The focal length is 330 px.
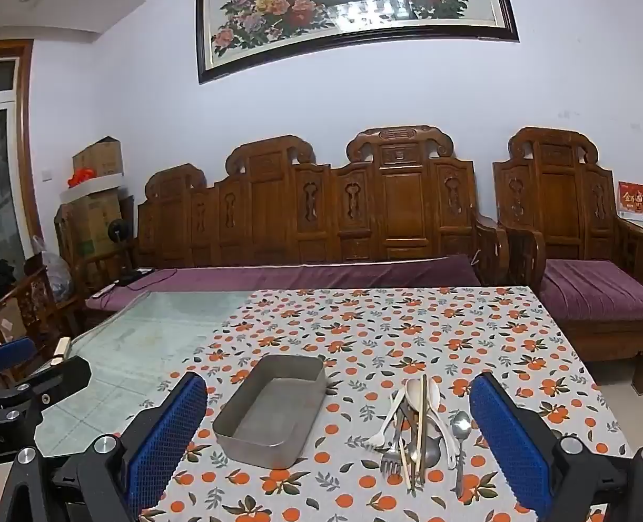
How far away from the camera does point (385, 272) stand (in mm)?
1372

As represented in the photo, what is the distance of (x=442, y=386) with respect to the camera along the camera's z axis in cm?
49.4

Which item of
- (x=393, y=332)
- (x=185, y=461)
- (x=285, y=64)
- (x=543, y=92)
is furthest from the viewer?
(x=285, y=64)

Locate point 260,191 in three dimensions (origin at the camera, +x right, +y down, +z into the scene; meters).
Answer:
(-0.332, -0.384, 1.733)

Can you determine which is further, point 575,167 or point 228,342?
point 575,167

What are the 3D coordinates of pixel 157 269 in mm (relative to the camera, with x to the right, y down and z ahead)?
(-1108, 38, 1999)

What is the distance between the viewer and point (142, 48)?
1.733 metres

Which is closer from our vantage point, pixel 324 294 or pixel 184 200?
pixel 324 294

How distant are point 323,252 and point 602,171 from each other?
5.114 ft

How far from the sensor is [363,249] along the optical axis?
1574 millimetres

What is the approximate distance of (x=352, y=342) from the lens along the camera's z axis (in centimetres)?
67.7

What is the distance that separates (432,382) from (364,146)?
1304mm

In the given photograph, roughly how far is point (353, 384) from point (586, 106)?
69.98 inches

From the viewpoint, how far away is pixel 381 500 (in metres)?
0.307

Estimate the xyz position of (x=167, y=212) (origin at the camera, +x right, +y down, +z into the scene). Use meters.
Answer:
(-1.011, -0.332, 1.946)

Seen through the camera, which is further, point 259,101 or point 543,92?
point 259,101

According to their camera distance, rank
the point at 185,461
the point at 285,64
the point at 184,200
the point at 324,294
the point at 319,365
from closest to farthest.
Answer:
the point at 185,461 → the point at 319,365 → the point at 324,294 → the point at 285,64 → the point at 184,200

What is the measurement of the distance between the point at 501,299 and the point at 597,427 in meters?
0.481

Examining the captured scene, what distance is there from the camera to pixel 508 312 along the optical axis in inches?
27.21

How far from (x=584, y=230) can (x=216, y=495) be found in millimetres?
1747

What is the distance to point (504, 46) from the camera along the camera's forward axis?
3.892ft

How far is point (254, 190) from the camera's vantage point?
5.730 feet

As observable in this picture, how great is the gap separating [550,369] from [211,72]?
2108 mm
